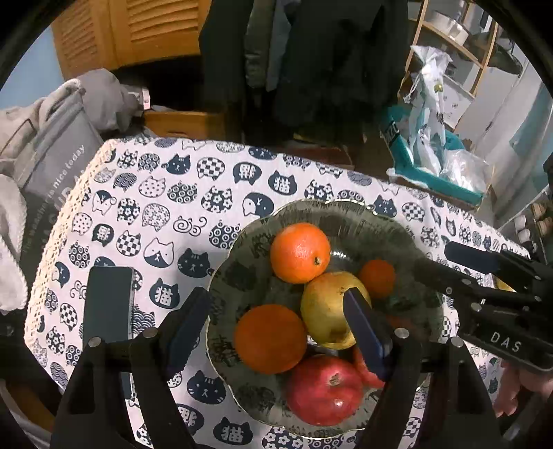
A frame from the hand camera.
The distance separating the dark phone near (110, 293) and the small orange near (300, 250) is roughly 8.9 in.
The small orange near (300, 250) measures 2.3 in across.
